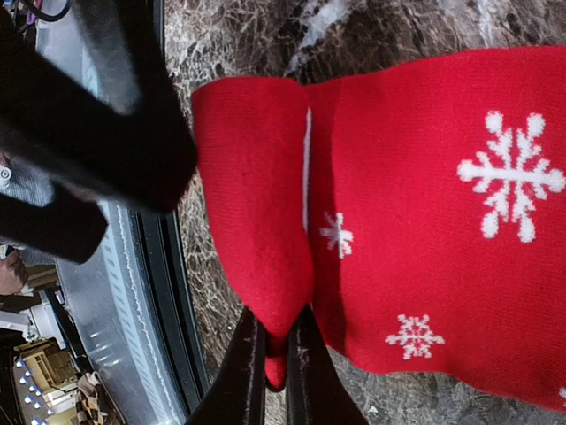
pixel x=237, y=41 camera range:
3.6 in
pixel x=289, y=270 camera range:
2.8 in
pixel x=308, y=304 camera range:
3.0 in
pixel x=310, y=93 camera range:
2.9 in
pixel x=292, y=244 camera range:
2.8 in
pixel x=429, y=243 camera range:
2.3 in
